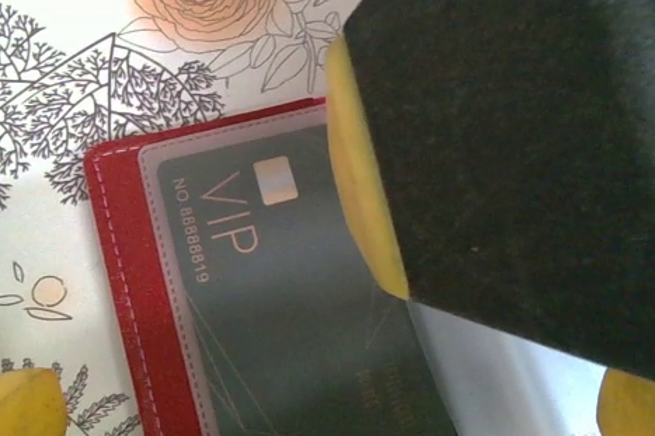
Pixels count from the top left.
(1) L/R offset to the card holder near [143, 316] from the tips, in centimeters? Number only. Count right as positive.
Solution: -4.2
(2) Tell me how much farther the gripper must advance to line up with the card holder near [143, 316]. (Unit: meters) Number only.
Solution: 0.027
